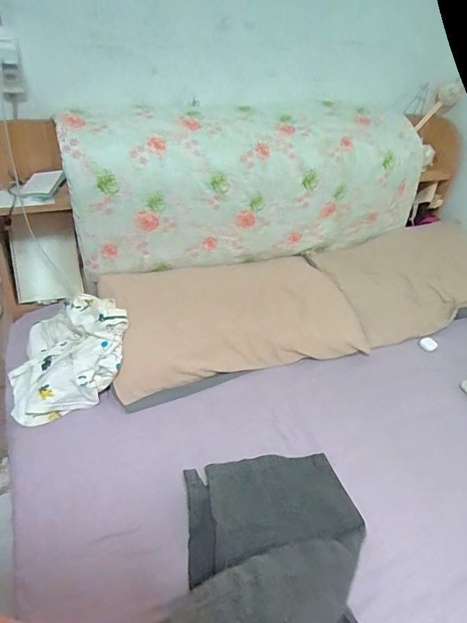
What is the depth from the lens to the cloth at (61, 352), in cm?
98.5
